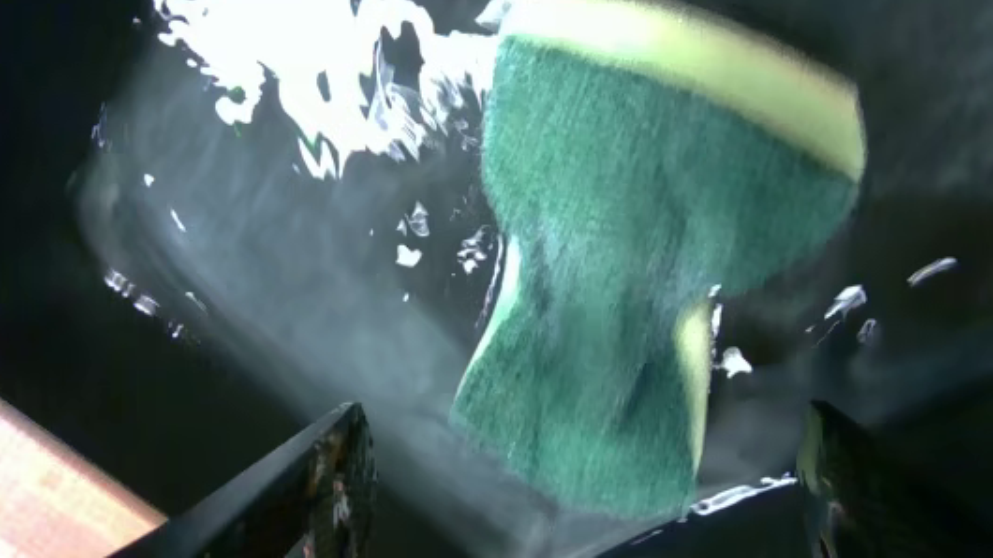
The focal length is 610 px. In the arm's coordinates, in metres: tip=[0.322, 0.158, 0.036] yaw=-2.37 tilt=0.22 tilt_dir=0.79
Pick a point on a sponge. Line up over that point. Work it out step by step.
Sponge: pixel (675, 143)
Spot straight below the gripper: (597, 388)
Gap right in the image ≈ 0.010 m
Gap up in the image ≈ 0.046 m
Image right, in the arm's axes = (cos(yaw), sin(yaw)) = (cos(-2.37), sin(-2.37)) = (-0.717, -0.697)
Image up, in the arm's axes = (-sin(yaw), cos(yaw)) = (0.697, -0.717)
Move = gap right × image right + gap up × image up = 0.010 × (-0.717, -0.697) + 0.046 × (0.697, -0.717) = (0.025, -0.040) m
Target = tip + move = (0.322, 0.158) + (0.025, -0.040) = (0.347, 0.118) m
Length of the move = √(0.025² + (-0.040)²) = 0.047 m
Lined up already (within 0.02 m)? 0.047 ≥ 0.02, so no
